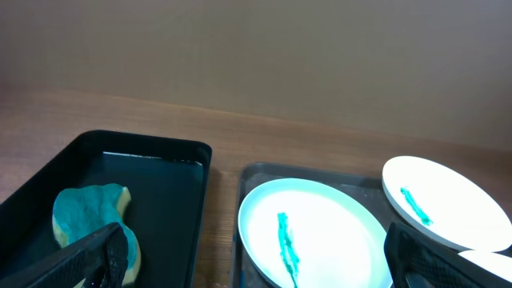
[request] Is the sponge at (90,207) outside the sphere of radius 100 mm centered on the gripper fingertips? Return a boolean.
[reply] True
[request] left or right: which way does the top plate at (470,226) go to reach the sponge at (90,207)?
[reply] Left
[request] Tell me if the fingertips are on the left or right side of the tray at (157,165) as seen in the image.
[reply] Right
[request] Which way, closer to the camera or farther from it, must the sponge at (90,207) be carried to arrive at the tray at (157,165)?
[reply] Farther
